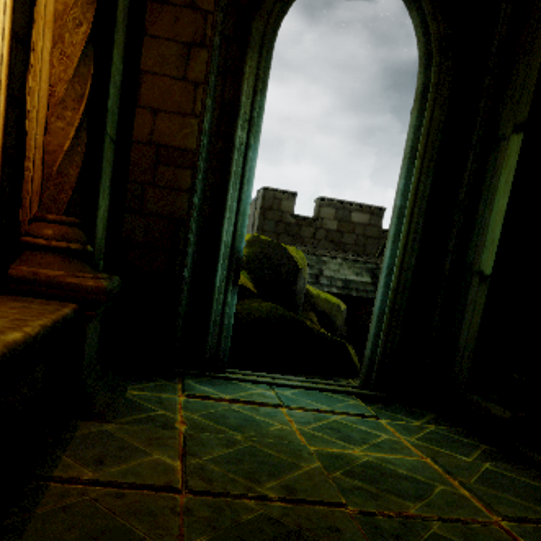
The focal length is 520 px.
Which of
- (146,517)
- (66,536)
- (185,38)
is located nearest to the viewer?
(66,536)

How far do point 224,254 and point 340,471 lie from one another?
305cm

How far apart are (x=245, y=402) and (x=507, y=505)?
2.63 meters

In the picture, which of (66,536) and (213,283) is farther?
(213,283)

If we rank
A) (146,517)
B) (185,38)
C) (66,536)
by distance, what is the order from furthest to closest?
(185,38) → (146,517) → (66,536)

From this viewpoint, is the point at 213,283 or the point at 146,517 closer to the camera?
the point at 146,517

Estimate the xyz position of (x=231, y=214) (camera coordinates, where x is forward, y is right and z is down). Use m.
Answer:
(6.18, -0.47, -0.59)

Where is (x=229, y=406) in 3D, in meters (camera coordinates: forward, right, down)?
(5.22, -0.43, 1.42)

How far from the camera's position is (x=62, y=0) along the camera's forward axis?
4591mm

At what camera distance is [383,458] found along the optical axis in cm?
438

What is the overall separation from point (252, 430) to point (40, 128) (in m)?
3.19

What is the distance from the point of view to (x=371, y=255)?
2080cm

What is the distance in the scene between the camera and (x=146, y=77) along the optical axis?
586 cm

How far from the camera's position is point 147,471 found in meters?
3.25

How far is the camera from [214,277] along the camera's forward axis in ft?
20.1

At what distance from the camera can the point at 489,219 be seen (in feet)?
20.2

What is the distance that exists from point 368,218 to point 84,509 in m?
18.9

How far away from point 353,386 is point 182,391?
245cm

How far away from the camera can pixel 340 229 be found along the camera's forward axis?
67.4 feet

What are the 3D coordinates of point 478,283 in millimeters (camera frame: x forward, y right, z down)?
(6117, 2334, 201)

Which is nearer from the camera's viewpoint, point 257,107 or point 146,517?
point 146,517

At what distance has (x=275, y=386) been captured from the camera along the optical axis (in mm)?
6265

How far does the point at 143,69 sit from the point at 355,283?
48.8 feet
